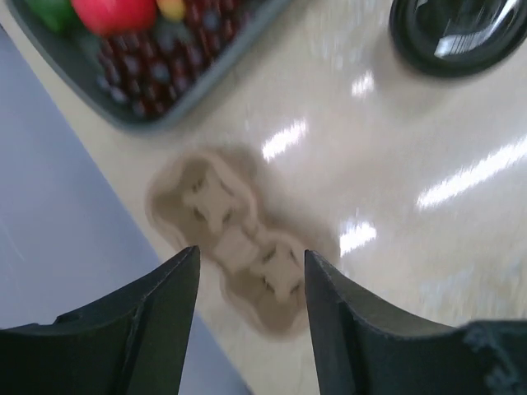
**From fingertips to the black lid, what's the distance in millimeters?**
188 millimetres.

